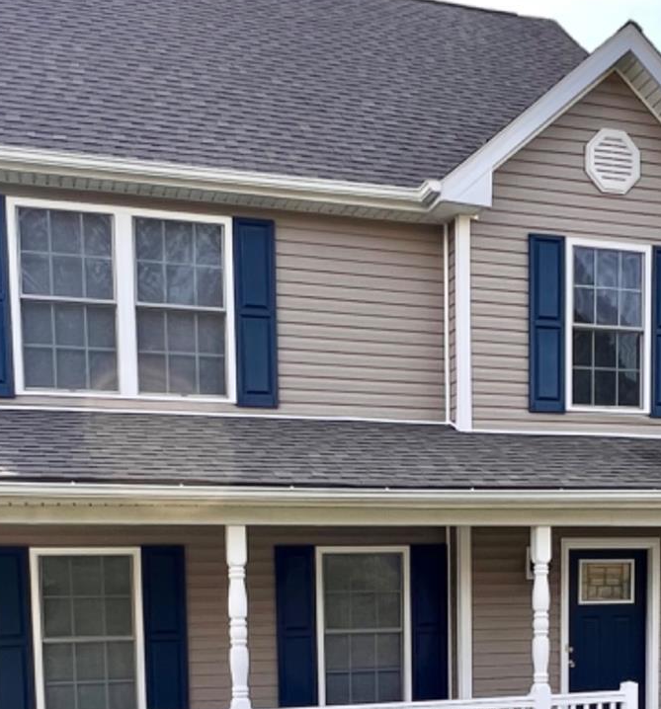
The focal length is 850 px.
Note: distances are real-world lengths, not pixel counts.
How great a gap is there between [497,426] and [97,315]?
372 centimetres

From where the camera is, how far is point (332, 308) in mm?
8169

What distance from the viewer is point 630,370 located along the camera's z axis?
8360mm

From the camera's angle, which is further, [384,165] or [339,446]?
[384,165]

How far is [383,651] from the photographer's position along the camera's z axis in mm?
7712

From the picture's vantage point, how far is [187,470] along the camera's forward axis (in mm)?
6405

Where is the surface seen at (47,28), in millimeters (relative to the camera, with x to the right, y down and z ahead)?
(-2715, -3101, 9415)

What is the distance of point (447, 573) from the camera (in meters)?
7.89

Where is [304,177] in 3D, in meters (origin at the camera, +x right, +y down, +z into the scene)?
(-0.20, -1.55, 8.16)

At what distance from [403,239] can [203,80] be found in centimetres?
262

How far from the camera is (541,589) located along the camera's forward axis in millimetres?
6639

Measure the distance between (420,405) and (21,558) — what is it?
378cm

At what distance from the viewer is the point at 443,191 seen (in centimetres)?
791

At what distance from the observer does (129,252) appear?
310 inches

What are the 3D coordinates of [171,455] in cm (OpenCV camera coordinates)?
(-121, 81, 668)

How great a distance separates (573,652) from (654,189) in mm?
4701

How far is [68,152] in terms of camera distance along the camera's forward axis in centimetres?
772

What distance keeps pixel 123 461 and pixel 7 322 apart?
1827mm

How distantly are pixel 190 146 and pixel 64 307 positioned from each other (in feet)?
6.04
